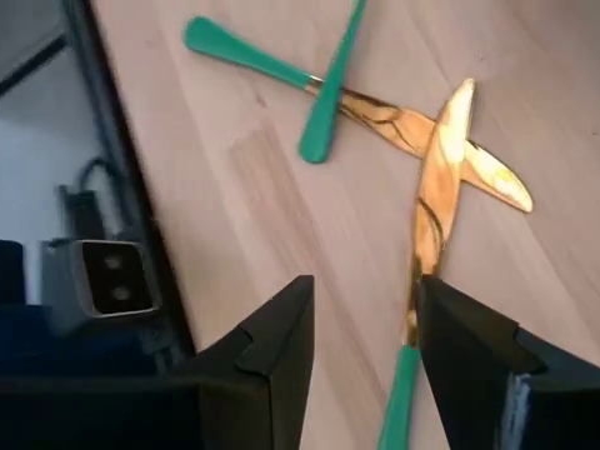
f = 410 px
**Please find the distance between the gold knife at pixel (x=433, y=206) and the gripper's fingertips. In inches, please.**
about 4.0 inches

